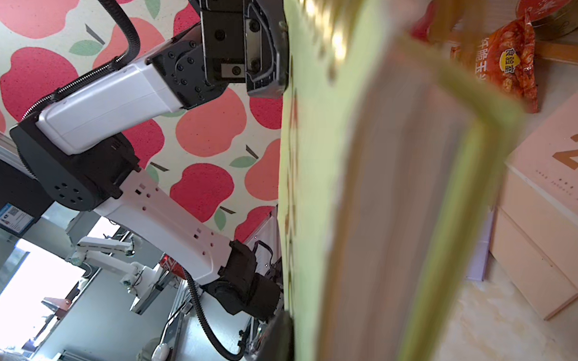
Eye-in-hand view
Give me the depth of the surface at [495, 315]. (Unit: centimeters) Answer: 30.1 cm
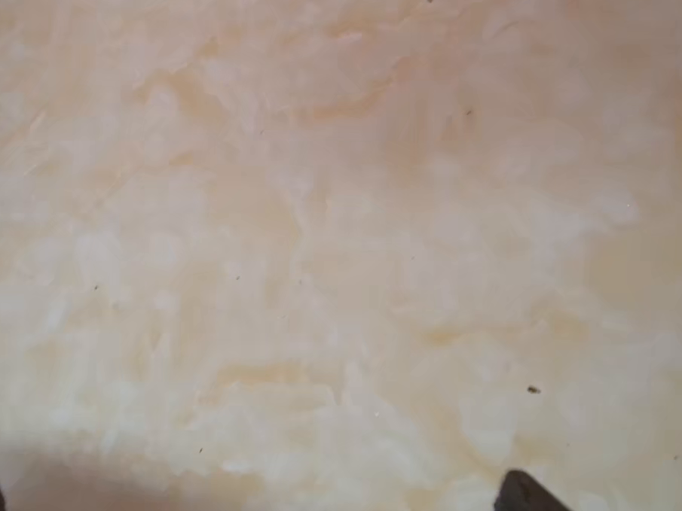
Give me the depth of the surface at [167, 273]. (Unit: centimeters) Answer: 29.7 cm
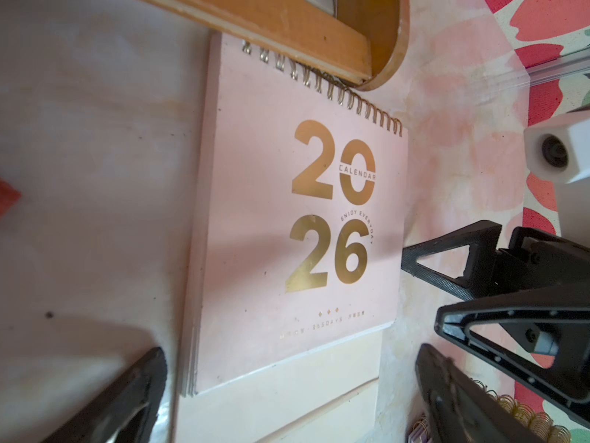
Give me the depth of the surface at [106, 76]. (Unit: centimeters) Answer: 8.1 cm
